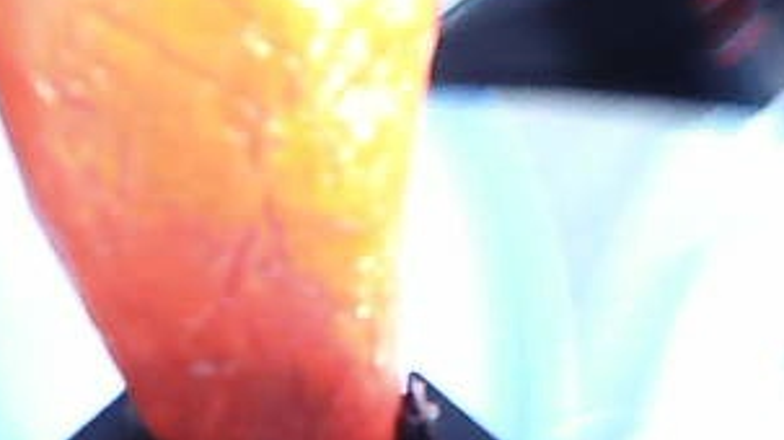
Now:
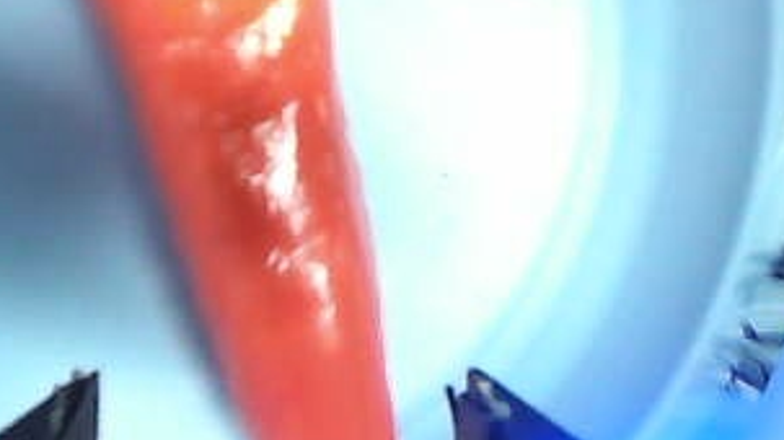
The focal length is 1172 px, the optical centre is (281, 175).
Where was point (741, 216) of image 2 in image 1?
out of view
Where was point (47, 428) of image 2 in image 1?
on the gripper
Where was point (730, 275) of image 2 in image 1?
out of view
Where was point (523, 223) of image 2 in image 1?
out of view
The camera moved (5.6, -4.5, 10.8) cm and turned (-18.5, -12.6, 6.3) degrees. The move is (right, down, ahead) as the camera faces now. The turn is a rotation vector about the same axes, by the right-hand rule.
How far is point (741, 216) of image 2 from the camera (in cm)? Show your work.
Match in image 1: out of view, so can't triangulate
Estimated depth ≈ 27.4 cm
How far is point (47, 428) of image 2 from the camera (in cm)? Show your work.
Match in image 1: it moves with the camera, so can't triangulate
Estimated depth ≈ 10.2 cm
